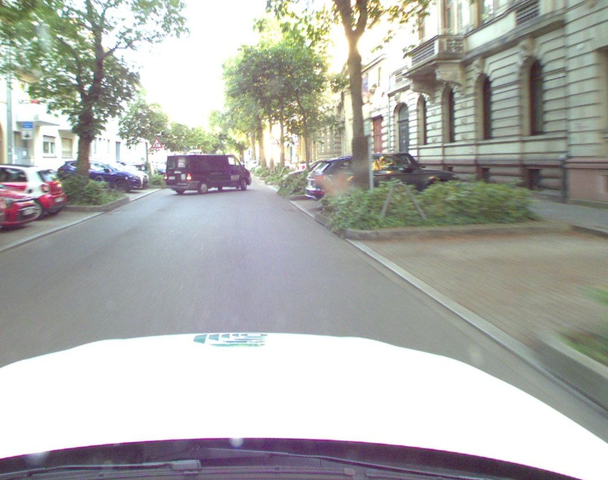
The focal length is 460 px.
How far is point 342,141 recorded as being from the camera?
123ft

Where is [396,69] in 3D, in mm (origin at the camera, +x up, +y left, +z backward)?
(8920, -4724, -24129)

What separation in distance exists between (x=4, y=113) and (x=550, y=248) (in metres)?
22.2

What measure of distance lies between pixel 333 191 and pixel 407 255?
4.31 metres

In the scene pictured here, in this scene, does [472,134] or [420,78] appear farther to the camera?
[420,78]

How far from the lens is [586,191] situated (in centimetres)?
1246

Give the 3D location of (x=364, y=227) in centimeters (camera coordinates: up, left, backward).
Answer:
(29, -111, -957)

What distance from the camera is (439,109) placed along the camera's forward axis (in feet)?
65.1

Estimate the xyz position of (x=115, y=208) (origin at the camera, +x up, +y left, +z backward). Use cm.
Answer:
(109, 689, -1577)

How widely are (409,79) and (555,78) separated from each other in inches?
298

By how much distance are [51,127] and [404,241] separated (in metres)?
24.4

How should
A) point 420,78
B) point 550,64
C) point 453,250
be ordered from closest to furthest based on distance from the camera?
1. point 453,250
2. point 550,64
3. point 420,78

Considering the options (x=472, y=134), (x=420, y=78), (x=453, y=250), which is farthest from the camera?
(x=420, y=78)

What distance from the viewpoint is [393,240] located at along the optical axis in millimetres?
9112

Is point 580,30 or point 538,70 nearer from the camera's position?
point 580,30

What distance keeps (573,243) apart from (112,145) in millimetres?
38616

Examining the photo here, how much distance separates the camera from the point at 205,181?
21.8 meters

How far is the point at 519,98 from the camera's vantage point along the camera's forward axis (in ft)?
48.2

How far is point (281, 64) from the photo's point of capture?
17955mm

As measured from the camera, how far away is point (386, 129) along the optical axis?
25844 millimetres

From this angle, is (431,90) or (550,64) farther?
(431,90)

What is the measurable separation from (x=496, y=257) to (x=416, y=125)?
52.2 feet

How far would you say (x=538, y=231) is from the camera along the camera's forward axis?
964 centimetres
